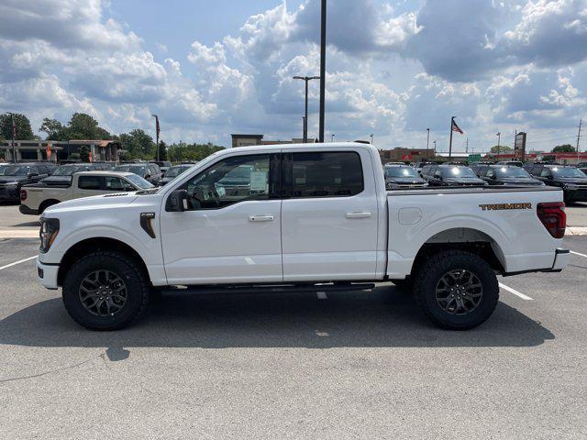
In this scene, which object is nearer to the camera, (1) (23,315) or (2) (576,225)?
(1) (23,315)

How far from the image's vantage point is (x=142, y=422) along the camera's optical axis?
129 inches

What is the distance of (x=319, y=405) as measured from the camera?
3.49m

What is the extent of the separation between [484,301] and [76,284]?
4.25 metres

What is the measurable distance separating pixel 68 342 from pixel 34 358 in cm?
43

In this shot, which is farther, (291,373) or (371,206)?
(371,206)

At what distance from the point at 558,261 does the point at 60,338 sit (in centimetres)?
527

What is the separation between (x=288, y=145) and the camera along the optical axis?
513 cm

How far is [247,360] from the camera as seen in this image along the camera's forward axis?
14.1 feet

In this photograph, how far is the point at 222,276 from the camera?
492 centimetres

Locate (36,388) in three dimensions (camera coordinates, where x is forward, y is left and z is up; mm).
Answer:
(3762, 2043, -1336)

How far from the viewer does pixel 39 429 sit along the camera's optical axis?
10.4ft

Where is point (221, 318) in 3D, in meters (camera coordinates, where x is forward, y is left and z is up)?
(5.50, 0.84, -1.15)

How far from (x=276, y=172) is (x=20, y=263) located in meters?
5.92

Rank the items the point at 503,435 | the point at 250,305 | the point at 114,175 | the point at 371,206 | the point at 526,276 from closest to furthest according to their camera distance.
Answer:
the point at 503,435, the point at 371,206, the point at 250,305, the point at 526,276, the point at 114,175

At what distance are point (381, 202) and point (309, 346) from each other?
1.63 metres

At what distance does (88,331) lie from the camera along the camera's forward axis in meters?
5.04

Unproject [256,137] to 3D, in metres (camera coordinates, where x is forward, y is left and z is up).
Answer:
(57.09, 4.48, 10.00)

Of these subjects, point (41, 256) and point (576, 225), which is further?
point (576, 225)

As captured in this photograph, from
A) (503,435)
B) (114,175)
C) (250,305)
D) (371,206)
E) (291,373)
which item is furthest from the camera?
(114,175)

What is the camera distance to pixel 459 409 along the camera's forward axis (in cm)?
343

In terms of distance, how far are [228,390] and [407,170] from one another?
16.5 meters

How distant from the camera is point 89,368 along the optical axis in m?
4.13
